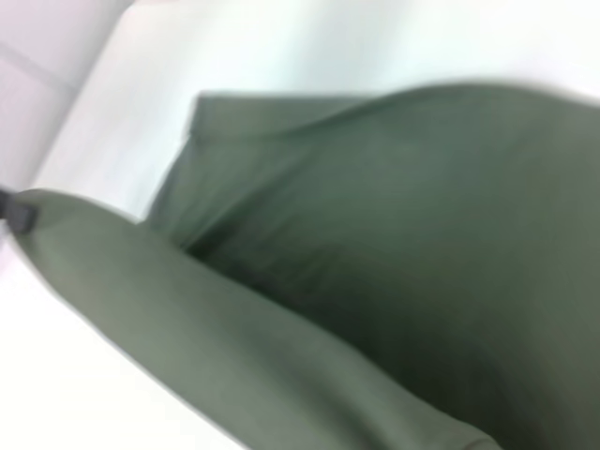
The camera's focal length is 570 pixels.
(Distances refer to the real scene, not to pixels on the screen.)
The direct distance between pixel (555, 264) and pixel (367, 299) works out to 12.9 centimeters.
The direct distance between pixel (534, 48) and pixel (231, 44) works out to 35.6 centimeters.
Pixel (578, 240) lies at roughly 34.2 centimeters from the camera.
Of pixel (231, 44) and pixel (433, 118), the shallower in depth is pixel (433, 118).
The estimated depth of pixel (367, 299) from the camera is 41.2 centimeters.
